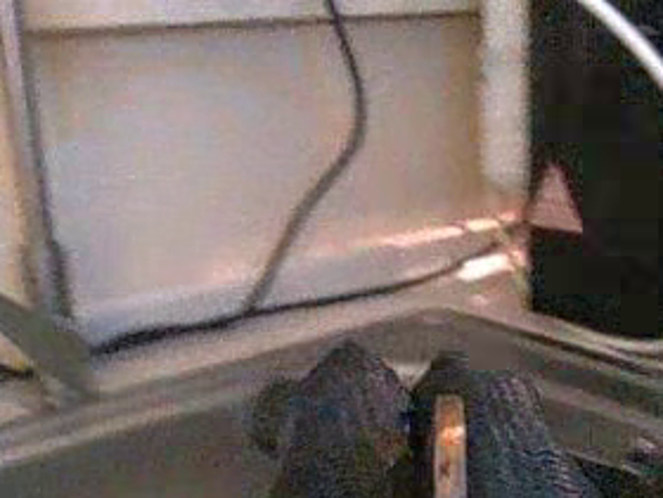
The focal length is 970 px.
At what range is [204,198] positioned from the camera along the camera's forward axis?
2.063 feet

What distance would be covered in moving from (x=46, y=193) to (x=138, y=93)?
0.105m

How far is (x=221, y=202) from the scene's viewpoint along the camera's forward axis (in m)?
0.638

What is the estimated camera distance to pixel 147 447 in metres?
0.508

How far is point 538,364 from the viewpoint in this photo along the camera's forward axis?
0.561 metres

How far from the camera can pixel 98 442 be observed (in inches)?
19.39

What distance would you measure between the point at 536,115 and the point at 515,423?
0.551 meters

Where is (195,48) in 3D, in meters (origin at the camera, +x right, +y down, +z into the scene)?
(-0.085, -0.122, 0.606)

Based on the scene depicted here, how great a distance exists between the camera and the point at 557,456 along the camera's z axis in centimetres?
7.6

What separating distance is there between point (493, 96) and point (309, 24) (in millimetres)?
131

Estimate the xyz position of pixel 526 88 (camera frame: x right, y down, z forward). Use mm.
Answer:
(122, -99, 614)

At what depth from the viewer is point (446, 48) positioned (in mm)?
729

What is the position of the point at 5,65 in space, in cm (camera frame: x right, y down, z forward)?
(-16.4, -9.1, 48.9)

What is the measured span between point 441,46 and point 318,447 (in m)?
0.676

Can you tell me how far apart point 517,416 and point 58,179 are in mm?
522

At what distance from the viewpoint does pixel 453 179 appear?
29.57 inches

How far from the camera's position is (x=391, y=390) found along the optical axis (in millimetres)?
88

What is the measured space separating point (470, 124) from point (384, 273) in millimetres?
142
